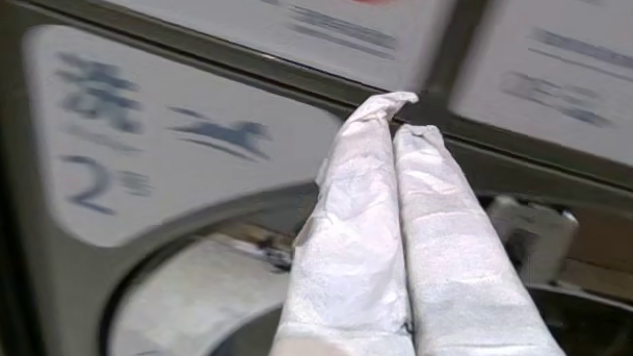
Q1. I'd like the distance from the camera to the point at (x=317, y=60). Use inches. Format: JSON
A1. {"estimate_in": 11.6}

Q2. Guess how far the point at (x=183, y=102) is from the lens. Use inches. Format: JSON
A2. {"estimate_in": 13.1}

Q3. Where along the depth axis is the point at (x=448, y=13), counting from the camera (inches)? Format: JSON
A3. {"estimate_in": 10.4}

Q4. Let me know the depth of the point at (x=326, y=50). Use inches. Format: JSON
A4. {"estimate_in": 11.4}

